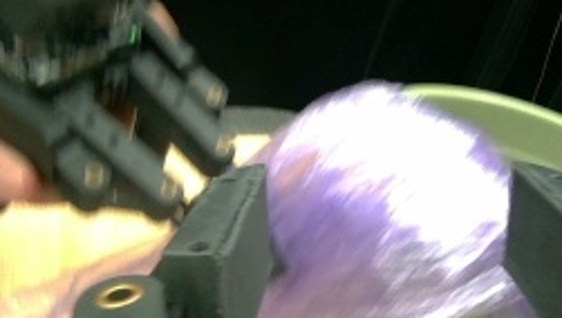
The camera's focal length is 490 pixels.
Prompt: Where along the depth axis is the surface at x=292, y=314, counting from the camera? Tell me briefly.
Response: I'd estimate 0.153 m.

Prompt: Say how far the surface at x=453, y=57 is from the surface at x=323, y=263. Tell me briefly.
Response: That's roughly 1.503 m.

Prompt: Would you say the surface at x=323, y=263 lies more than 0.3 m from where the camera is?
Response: No

